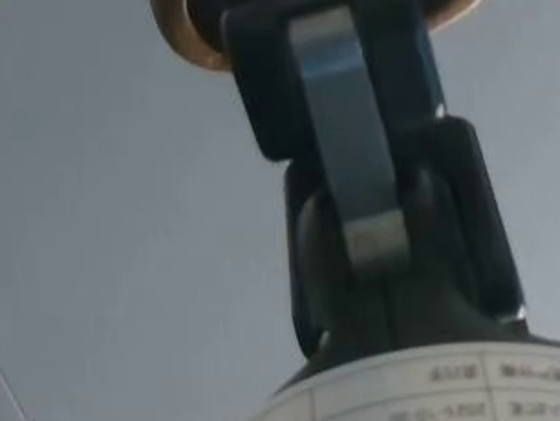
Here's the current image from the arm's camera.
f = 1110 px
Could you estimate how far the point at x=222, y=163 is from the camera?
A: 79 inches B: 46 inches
B
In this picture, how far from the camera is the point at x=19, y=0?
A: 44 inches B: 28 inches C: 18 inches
A
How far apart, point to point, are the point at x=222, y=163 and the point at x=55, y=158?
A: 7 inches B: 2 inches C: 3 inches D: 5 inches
A
